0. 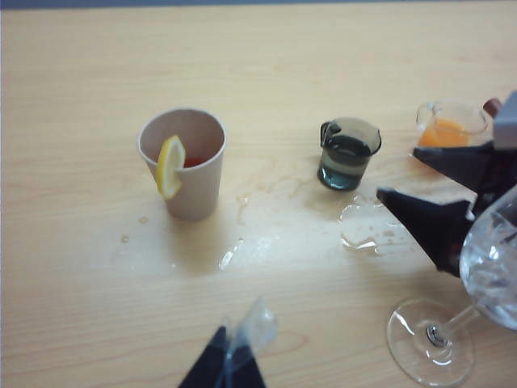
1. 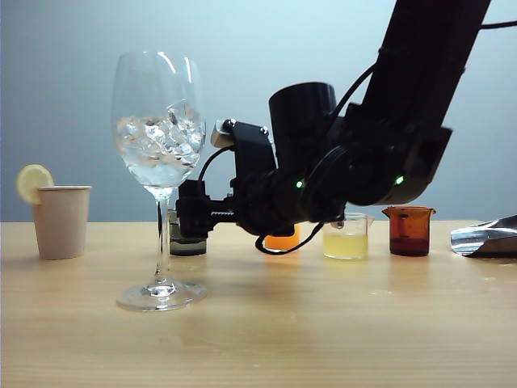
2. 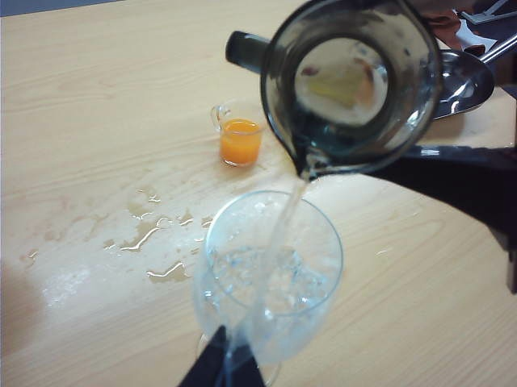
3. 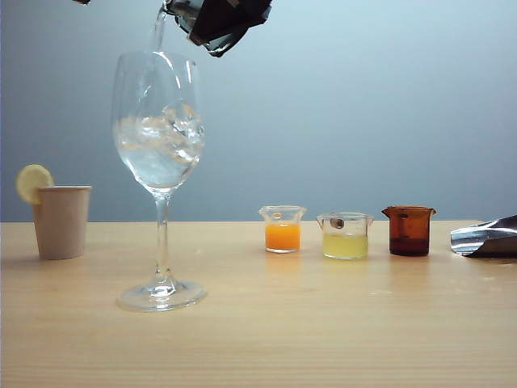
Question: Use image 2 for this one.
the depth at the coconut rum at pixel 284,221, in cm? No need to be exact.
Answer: ~41 centimeters.

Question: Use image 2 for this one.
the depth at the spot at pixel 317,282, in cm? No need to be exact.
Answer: ~37 centimeters.

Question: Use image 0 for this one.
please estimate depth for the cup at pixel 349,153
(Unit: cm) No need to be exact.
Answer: ~37 centimeters.

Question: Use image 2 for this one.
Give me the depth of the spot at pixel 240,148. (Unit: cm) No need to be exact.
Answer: ~43 centimeters.

